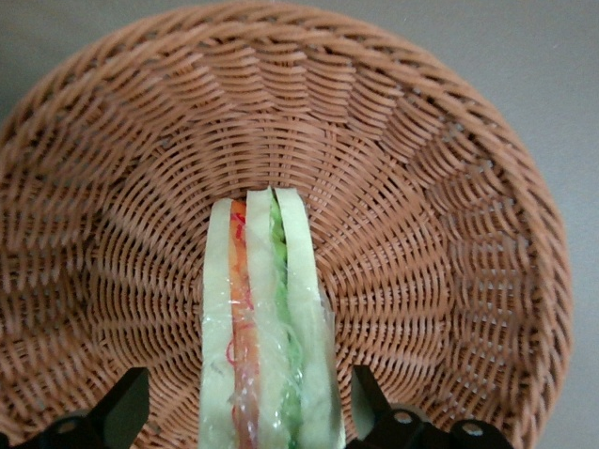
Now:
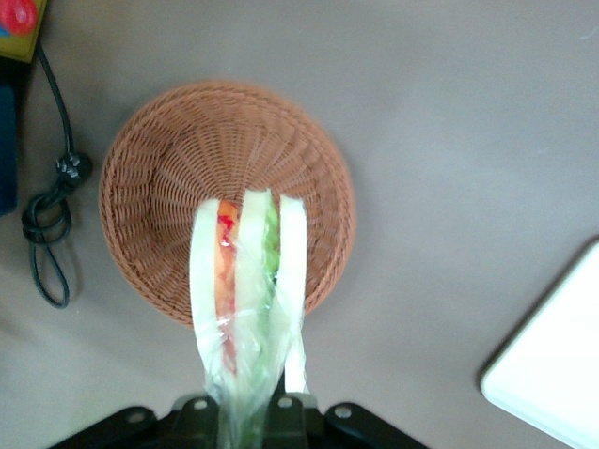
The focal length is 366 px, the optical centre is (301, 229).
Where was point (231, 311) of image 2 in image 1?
moved
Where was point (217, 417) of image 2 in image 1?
on the gripper
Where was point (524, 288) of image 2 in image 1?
out of view
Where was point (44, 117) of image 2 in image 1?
out of view
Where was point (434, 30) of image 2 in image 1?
out of view
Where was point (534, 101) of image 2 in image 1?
out of view
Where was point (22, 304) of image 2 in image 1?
out of view
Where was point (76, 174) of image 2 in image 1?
out of view
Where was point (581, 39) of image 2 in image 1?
out of view
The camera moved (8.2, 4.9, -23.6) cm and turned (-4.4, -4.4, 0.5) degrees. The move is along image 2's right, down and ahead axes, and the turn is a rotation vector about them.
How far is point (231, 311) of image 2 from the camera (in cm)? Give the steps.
In image 1: it moved, so can't triangulate
Estimated depth: about 12.9 cm
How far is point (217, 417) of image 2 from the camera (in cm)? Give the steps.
In image 1: it moves with the camera, so can't triangulate
Estimated depth: about 10.8 cm
